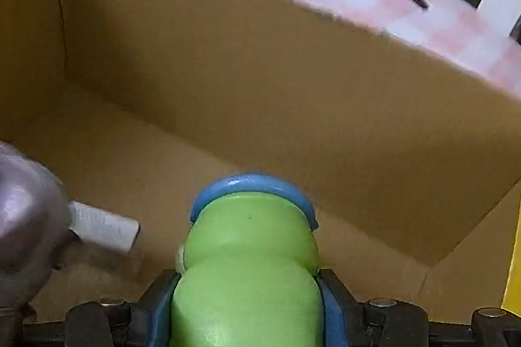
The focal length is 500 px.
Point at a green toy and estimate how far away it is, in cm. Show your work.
Location: (248, 309)
Edge pixels: (174, 291), (319, 291)
Span in the image = 319 − 174 = 145 px
Real span ≈ 3.6 cm
Depth = focal length × real span / span in the image = 500 × 3.6 / 145 = 12.4 cm
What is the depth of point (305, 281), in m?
0.124
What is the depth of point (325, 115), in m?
0.203
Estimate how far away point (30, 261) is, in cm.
13.5
